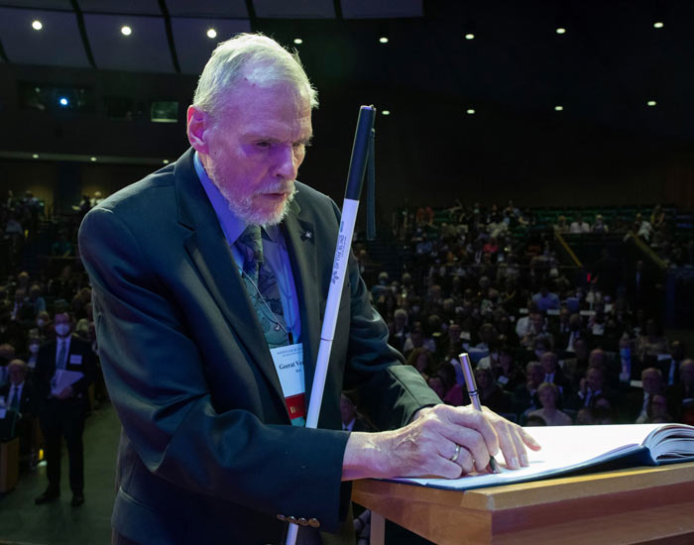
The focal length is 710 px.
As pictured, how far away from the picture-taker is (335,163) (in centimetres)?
1995

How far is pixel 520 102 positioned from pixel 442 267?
30.2 feet

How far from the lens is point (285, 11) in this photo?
16.8m

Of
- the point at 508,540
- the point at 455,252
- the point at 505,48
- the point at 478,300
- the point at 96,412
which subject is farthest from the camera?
the point at 505,48

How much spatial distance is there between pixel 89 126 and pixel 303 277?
20.4 meters

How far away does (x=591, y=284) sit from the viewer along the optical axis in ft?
37.6

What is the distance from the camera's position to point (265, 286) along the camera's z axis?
1.33m

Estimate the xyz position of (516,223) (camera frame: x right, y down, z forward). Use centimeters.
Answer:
(397, -115, 1678)

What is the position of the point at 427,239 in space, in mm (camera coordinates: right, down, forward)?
(1583, -651, 13992)

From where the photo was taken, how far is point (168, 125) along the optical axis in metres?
20.1

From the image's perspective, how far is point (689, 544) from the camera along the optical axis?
106cm

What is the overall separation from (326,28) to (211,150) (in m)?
16.7

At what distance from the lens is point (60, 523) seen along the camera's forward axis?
5738mm

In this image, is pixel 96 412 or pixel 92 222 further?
pixel 96 412

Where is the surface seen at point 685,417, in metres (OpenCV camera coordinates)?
(2.69, 1.15, 5.67)

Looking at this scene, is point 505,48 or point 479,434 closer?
point 479,434

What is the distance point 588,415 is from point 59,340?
465 centimetres

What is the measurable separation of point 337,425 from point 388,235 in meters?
13.8

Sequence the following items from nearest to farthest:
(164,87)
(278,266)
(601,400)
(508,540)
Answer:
(508,540)
(278,266)
(601,400)
(164,87)

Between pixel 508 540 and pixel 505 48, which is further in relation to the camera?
pixel 505 48

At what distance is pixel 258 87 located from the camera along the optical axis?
1.18 meters

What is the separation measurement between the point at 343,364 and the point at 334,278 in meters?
0.27

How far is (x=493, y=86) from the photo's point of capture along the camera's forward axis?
1858 cm
